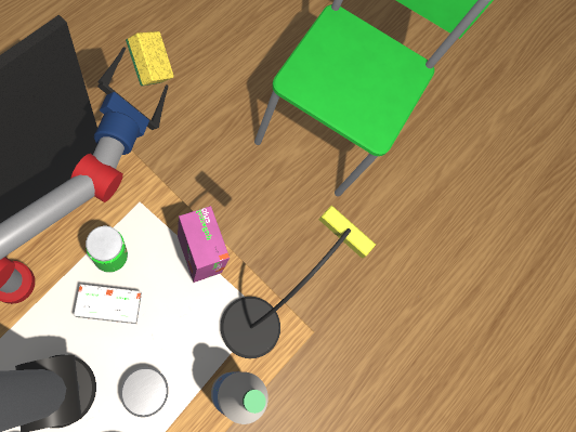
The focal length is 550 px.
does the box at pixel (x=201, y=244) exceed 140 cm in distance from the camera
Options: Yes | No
No
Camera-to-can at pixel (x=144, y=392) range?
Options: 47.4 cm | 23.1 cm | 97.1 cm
97.1 cm
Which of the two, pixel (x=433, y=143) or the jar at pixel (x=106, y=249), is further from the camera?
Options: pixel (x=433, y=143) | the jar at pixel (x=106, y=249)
pixel (x=433, y=143)
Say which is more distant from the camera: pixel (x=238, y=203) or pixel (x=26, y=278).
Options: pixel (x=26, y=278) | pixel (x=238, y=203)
pixel (x=238, y=203)
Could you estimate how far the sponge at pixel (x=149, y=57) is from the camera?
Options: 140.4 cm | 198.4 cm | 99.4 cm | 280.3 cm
99.4 cm
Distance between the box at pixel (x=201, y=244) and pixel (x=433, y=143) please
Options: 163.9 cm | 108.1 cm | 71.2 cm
163.9 cm
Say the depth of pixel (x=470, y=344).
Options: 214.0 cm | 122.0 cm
214.0 cm
